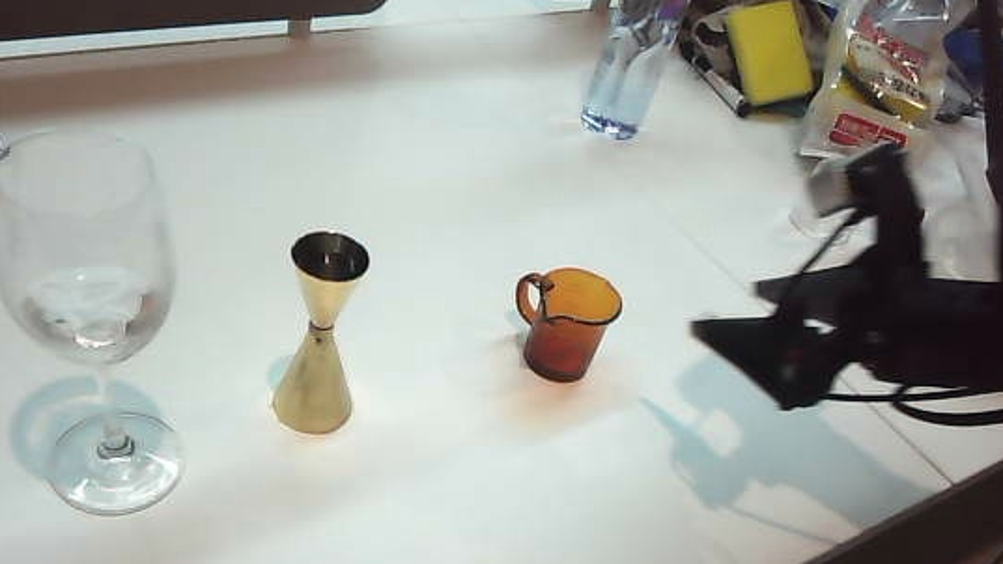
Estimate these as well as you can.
If a pan meant to centre the jigger went the wrong way, which edge of the view would the jigger drift toward, right or left? Left.
Cutting the photo along a vertical line between the amber cup and the jigger, which half, left or right, would the jigger end up in? Left.
Which of the jigger or the amber cup has the larger y coordinate if y increases upward in the image? The amber cup.
